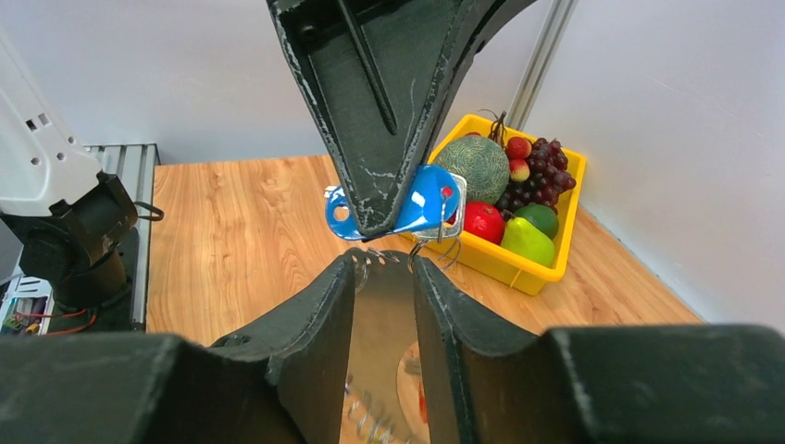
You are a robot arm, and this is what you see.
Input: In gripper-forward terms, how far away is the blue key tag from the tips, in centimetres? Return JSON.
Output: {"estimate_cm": 0.9}
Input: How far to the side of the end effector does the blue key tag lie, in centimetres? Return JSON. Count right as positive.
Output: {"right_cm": 2.0}
